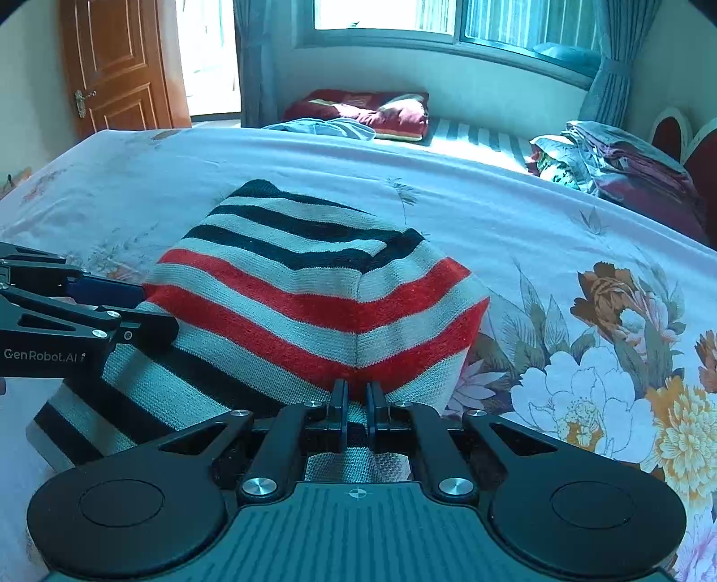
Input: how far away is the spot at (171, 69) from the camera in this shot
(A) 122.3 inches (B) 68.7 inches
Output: B
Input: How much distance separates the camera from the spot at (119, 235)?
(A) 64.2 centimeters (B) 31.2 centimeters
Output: B
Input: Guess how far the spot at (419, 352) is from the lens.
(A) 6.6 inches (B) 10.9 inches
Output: A
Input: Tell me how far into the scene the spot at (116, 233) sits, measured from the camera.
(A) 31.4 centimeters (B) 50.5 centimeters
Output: A
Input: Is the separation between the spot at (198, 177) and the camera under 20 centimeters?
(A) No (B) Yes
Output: A
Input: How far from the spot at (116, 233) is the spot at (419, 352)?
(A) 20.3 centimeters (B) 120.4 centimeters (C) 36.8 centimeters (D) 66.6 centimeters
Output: C
